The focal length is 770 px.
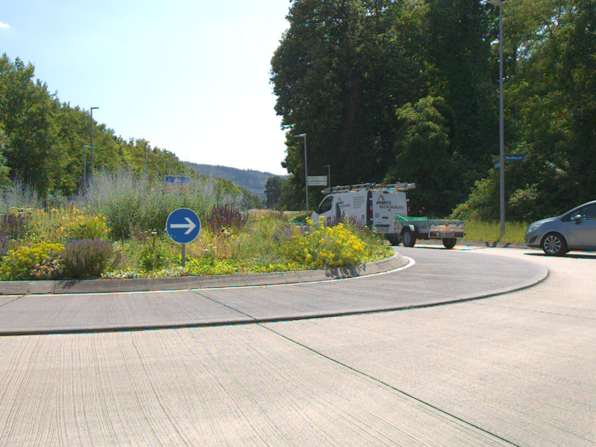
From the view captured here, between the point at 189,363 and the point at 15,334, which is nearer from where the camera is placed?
the point at 189,363

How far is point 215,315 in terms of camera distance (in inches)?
371

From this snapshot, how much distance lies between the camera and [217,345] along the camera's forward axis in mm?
7934

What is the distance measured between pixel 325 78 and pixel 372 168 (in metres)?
7.61

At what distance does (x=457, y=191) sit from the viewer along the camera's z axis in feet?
168

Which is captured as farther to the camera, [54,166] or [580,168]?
[54,166]

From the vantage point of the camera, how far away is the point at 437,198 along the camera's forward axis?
5191 cm

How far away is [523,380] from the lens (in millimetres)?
6340

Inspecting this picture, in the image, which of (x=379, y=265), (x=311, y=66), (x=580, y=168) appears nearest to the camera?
(x=379, y=265)

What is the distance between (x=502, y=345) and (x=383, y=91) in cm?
5281

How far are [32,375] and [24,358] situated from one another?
744 mm

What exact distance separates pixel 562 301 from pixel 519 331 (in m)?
2.71

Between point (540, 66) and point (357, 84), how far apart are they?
66.9 ft

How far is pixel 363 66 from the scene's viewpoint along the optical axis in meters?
63.5

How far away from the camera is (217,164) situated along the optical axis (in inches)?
780

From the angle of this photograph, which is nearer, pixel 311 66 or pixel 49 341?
pixel 49 341

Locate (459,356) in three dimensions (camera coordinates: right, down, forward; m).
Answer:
(1.55, 1.23, 7.39)

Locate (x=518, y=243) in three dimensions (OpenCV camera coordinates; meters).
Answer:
(7.82, 0.67, 27.14)

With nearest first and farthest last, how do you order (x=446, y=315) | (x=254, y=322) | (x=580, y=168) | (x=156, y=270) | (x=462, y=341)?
(x=462, y=341) → (x=254, y=322) → (x=446, y=315) → (x=156, y=270) → (x=580, y=168)

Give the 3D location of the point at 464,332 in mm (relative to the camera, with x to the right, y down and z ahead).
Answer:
(1861, 1162, 8603)

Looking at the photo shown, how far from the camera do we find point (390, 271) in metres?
14.9

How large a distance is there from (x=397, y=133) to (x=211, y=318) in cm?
4612

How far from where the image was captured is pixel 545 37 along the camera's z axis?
45765 millimetres
